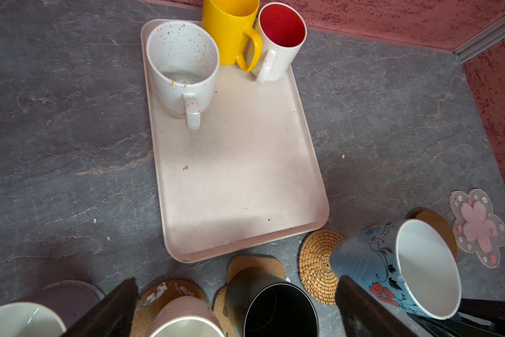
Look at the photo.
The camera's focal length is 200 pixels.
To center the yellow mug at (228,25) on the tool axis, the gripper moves 8mm to the left and 134mm up.
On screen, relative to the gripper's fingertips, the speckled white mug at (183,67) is higher.
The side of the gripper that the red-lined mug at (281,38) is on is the right.
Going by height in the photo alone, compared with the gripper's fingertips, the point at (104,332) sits lower.
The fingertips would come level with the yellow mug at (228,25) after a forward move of 289mm.
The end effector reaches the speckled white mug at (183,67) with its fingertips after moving 83mm to the left, 83mm up and 310mm forward.
